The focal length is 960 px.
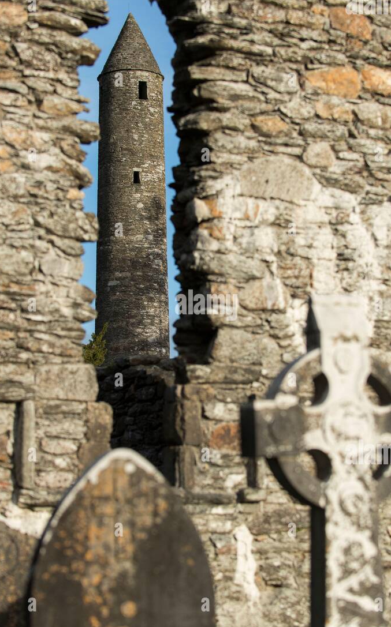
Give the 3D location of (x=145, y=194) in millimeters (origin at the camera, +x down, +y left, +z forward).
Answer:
(-3365, 1421, 27385)

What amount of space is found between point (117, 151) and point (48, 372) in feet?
74.6

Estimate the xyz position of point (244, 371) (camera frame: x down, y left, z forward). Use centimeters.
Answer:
(35, -30, 588)

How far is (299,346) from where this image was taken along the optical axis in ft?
19.9

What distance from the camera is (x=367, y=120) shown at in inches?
258

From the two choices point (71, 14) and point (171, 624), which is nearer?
point (171, 624)

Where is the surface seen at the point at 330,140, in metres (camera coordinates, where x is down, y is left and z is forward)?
(-1.15, -0.89, 6.40)

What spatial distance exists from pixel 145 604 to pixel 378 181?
4078mm

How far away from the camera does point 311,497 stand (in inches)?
137

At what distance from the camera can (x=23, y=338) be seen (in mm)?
5517

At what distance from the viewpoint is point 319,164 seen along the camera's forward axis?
6.34 m

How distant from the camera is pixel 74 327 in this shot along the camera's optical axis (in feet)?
18.6

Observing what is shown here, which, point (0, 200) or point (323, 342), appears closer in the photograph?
point (323, 342)

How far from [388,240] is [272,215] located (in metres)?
0.90

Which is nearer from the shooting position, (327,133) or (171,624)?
(171,624)

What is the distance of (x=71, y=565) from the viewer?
312 centimetres

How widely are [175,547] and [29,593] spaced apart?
0.50 meters

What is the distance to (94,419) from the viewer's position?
5586 millimetres

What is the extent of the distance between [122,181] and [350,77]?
69.5 feet

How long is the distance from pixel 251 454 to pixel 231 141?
10.1ft

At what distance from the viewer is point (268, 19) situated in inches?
248
